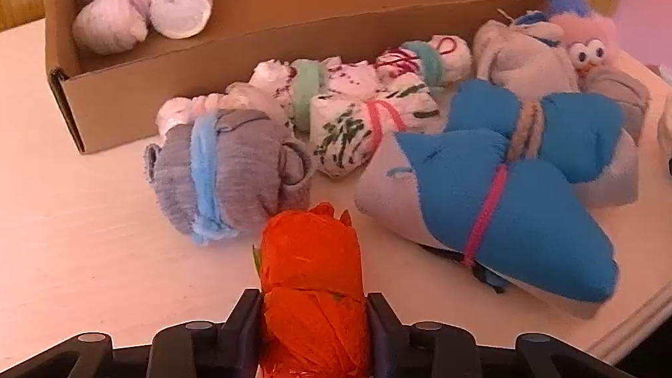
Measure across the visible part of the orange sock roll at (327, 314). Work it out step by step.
Real size ~ 2.6 cm
Edge pixels: (264, 317), (367, 313)
Apparent size = sqrt((367 - 264)**2 + (317 - 313)**2) = 103 px
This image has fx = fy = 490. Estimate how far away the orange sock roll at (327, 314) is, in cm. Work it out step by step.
Distance = focal length * real size / apparent size = 490 * 2.6 / 103 = 12.4 cm
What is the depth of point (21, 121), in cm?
24.5
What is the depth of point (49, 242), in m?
0.193
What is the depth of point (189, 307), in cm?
17.9
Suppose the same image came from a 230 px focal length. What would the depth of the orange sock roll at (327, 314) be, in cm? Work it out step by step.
Distance = focal length * real size / apparent size = 230 * 2.6 / 103 = 5.8 cm
